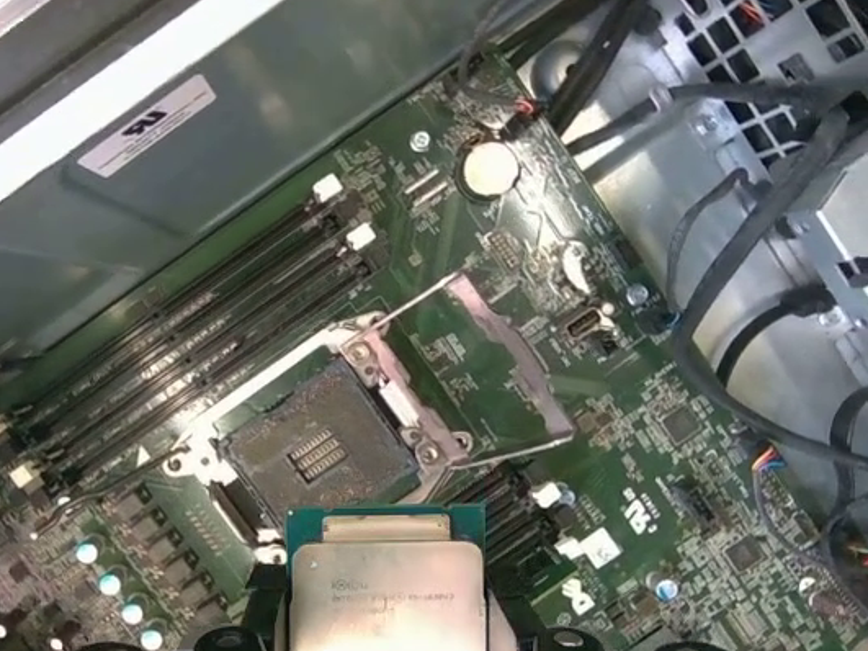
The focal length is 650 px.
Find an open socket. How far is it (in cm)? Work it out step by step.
Location: (319, 455)
Endpoints: (206, 482), (530, 349)
Size in the image = sqrt((530 - 206)**2 + (482 - 349)**2) = 350 px
Actual size ~ 13.3 cm
Depth = focal length * actual size / size in the image = 650 * 13.3 / 350 = 24.7 cm
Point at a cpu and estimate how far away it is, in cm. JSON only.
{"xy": [383, 610], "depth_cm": 13.6}
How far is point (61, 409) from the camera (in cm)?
24.5
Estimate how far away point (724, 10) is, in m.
0.222
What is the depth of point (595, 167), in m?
0.260
